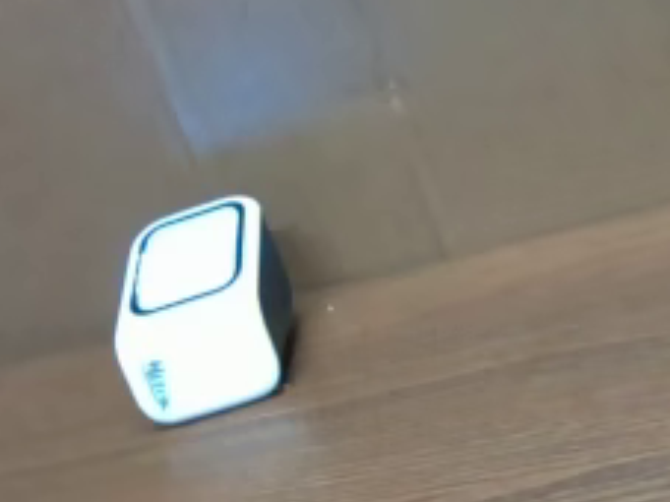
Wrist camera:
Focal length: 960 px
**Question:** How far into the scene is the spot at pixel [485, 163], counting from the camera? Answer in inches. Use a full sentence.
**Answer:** Measured from the camera, the spot at pixel [485, 163] is 24.4 inches away.

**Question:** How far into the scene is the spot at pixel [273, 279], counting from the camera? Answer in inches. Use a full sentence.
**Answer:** Measured from the camera, the spot at pixel [273, 279] is 24.1 inches away.

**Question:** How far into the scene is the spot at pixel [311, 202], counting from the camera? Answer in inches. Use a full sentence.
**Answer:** Measured from the camera, the spot at pixel [311, 202] is 26.4 inches away.

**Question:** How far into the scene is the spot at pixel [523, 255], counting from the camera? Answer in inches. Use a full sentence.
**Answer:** Measured from the camera, the spot at pixel [523, 255] is 24.1 inches away.

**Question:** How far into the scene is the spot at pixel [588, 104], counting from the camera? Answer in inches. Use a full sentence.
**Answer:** Measured from the camera, the spot at pixel [588, 104] is 22.9 inches away.

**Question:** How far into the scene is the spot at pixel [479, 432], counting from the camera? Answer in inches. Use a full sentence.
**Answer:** Measured from the camera, the spot at pixel [479, 432] is 17.8 inches away.

